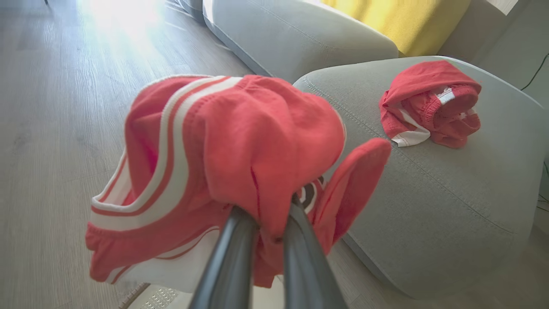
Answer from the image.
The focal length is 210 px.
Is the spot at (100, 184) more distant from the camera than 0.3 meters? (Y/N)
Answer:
Y
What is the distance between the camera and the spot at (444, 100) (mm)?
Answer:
About 320 millimeters.
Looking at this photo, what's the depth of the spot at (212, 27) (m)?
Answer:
1.338 meters from the camera.
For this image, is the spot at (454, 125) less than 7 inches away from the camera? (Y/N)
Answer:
N
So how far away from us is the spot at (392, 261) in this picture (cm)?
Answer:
Around 40.6 centimeters.
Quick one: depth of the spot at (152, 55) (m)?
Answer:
That's 1.106 meters.
